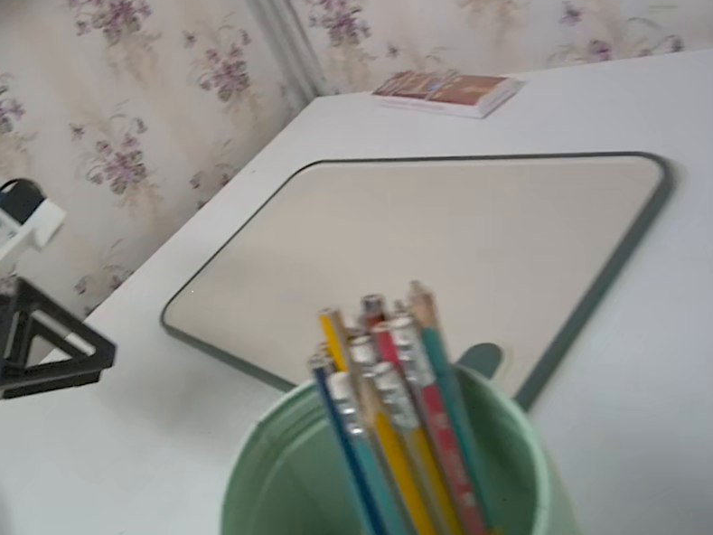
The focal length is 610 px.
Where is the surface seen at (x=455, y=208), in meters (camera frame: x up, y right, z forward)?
(0.048, 0.073, 0.563)

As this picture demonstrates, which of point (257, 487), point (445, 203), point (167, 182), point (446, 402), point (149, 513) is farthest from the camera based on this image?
point (167, 182)

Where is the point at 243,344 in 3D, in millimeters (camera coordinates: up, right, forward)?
(-62, -99, 530)

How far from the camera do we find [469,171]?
0.601m

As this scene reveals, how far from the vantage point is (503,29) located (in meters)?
0.741

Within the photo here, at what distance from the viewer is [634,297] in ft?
1.405

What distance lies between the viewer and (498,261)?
492 millimetres

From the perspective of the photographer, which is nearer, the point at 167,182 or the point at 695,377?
the point at 695,377

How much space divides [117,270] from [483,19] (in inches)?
20.73

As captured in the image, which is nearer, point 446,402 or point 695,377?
point 446,402

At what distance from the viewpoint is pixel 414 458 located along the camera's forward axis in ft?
0.651

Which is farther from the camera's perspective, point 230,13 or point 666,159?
point 230,13

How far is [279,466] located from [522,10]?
604 millimetres

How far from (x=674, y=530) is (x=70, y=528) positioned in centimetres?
38.0

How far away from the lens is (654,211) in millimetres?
475

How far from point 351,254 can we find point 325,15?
0.441 metres

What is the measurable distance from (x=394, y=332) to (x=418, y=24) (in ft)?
2.236

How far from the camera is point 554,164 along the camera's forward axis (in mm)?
557

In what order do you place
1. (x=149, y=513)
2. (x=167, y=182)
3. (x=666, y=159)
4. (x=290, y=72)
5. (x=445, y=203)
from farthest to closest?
(x=290, y=72)
(x=167, y=182)
(x=445, y=203)
(x=666, y=159)
(x=149, y=513)

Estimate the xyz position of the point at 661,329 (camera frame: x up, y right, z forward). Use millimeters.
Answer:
(-30, 154, 406)

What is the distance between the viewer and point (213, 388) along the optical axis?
50.6 cm

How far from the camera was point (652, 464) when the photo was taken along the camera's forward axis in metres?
0.350

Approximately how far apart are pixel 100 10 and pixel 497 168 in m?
0.517
